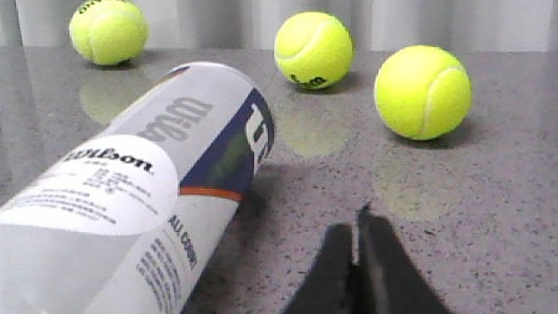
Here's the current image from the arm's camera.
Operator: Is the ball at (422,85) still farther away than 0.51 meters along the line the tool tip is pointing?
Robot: No
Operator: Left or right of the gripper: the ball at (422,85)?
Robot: Right
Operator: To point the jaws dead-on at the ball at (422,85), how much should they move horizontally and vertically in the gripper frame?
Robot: Right by 0.044 meters; down by 0.062 meters
